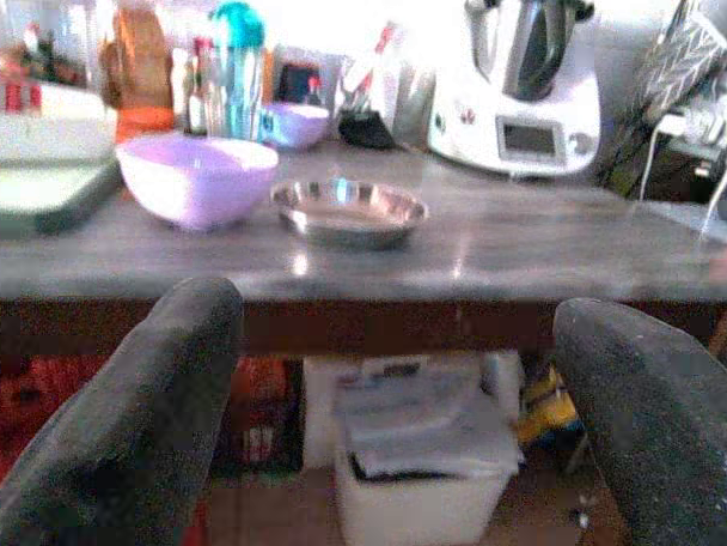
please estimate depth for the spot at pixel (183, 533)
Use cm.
7.2 centimeters.
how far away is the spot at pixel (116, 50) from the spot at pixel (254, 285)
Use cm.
65.6 centimeters.
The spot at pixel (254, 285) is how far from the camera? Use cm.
37.3 centimeters.
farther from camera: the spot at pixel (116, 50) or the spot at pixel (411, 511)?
The spot at pixel (411, 511).
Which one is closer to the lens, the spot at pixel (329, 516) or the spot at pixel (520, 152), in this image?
The spot at pixel (520, 152).
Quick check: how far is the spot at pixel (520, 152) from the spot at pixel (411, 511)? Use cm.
69.7 centimeters.
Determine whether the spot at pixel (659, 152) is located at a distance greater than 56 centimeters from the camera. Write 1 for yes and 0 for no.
1
